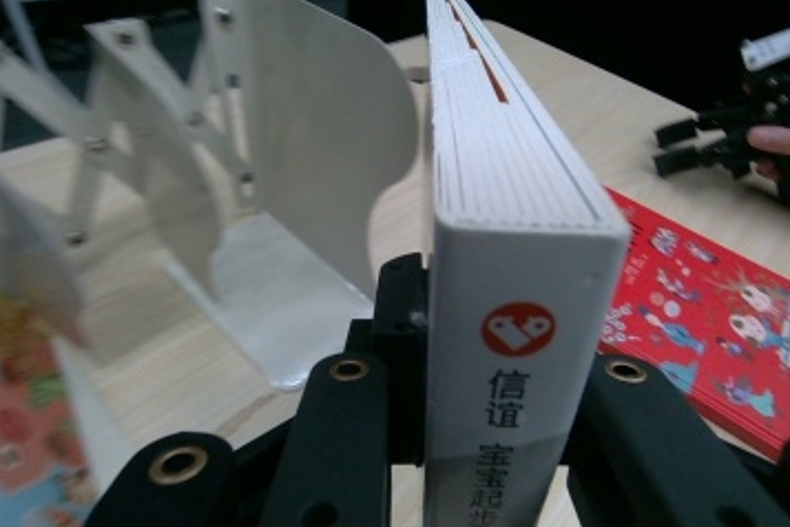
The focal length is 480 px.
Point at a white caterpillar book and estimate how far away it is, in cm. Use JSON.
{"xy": [532, 231], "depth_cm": 4.7}
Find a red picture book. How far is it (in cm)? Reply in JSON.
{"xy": [711, 315], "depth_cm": 35.1}
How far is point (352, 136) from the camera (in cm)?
25.8
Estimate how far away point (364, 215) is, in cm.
28.6
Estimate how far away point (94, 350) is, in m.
0.27
